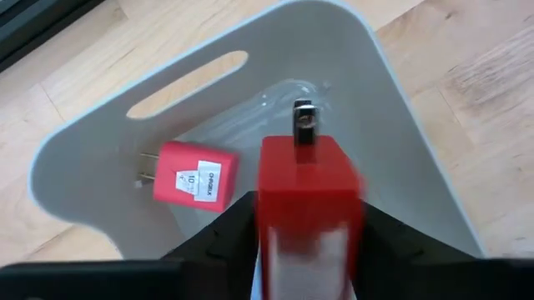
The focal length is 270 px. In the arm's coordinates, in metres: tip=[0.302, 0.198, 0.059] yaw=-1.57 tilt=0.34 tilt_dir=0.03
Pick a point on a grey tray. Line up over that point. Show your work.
Grey tray: at (100, 146)
Going straight down, the gripper lands at: (294, 199)
Offset right in the image: about -0.078 m
Offset up in the image: about 0.022 m
Image right, in the arm's axes = (cos(yaw), sin(yaw)) = (cos(-1.57), sin(-1.57)) = (0.001, -1.000)
Image up, in the arm's axes = (-sin(yaw), cos(yaw)) = (1.000, 0.001)
Move = offset right * image right + offset up * image up = -0.078 * (0.001, -1.000) + 0.022 * (1.000, 0.001) = (0.022, 0.078) m
Goal = tip + move = (0.302, 0.198) + (0.022, 0.078) = (0.324, 0.276) m
Length of the move = sqrt(0.022^2 + 0.078^2) = 0.081 m
Lined up before moving (within 0.02 m)? 0.081 >= 0.02, so no
